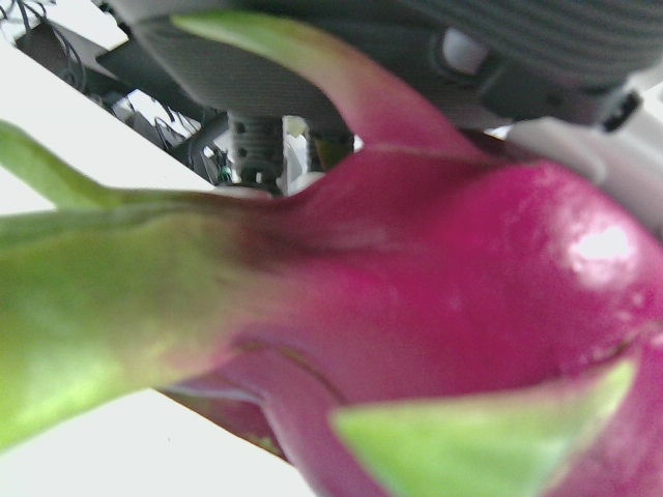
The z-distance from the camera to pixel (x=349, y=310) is eight centimetres.
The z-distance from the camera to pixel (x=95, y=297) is seven centimetres.
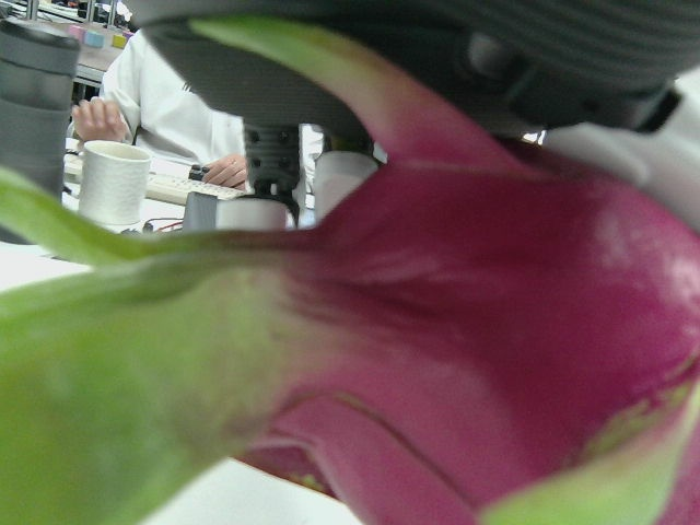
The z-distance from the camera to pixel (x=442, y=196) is eight centimetres.
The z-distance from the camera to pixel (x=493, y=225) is eight centimetres.
